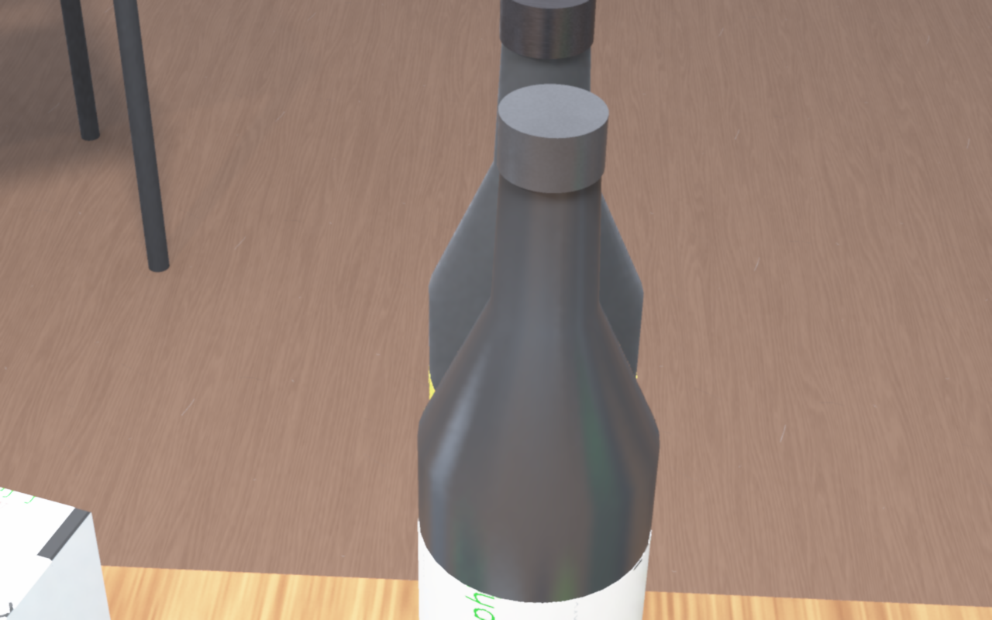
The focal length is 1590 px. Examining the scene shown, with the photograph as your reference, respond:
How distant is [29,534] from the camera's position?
545 millimetres

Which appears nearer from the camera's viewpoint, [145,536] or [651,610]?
[651,610]

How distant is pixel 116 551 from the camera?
1.705 m

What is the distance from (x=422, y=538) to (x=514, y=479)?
58 millimetres

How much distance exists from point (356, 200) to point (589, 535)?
6.015 ft

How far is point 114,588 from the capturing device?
0.695m

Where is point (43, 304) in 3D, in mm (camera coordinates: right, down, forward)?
(-587, -7, 2063)

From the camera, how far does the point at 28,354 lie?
1.978m

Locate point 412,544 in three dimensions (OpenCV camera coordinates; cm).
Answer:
(-9.0, 25.4, 172.2)

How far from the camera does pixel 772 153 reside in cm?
241.0

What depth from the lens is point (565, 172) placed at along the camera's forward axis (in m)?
0.426

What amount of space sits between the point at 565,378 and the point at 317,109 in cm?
208.3

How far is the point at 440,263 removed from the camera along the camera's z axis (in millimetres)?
556

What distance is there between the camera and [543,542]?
0.474 metres

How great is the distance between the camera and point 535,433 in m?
0.463

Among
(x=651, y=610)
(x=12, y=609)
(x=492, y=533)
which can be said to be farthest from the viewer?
(x=651, y=610)

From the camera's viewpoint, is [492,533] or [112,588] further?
[112,588]

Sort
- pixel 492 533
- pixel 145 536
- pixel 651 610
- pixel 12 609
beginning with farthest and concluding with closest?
pixel 145 536 → pixel 651 610 → pixel 12 609 → pixel 492 533

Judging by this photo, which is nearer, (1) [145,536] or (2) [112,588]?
(2) [112,588]

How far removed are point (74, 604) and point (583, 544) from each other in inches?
7.65

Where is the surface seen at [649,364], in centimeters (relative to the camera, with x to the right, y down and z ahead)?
(19.1, 6.8, 198.5)

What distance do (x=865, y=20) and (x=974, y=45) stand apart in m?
0.192

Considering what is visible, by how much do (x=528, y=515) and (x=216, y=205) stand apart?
6.077 ft
